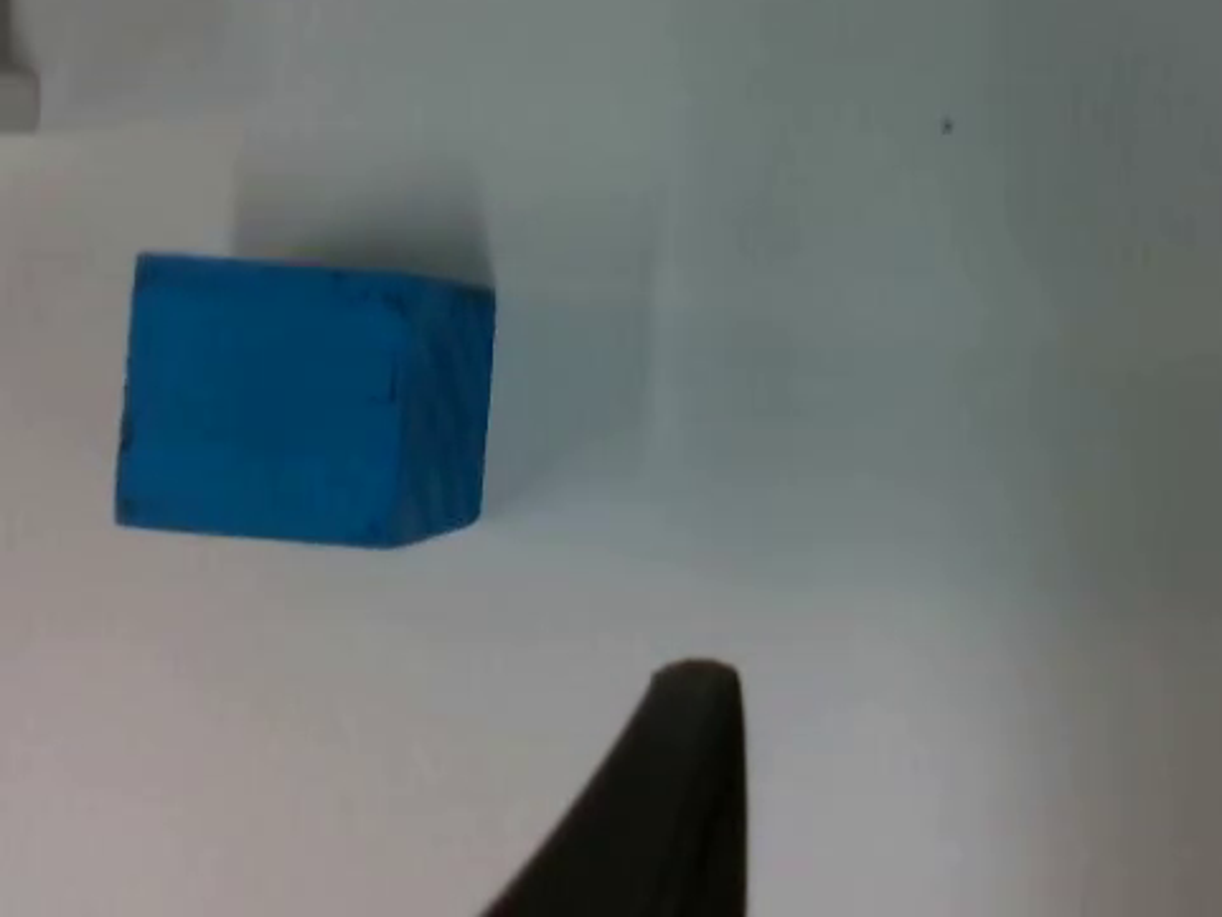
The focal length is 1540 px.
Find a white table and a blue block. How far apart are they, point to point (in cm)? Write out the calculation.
White table: pixel (1068, 207), depth ≈ 30.3 cm
Blue block: pixel (301, 402), depth ≈ 26.6 cm
Gap across the image ≈ 14.2 cm
Depth gap = 30.3 - 26.6 = 3.7 cm
Straight-line distance = sqrt(gap across the image^2 + depth gap^2) = sqrt(14.2^2 + 3.7^2) = 14.7 cm
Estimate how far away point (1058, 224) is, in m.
0.303
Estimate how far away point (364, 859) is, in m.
0.311
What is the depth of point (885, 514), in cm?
30.3
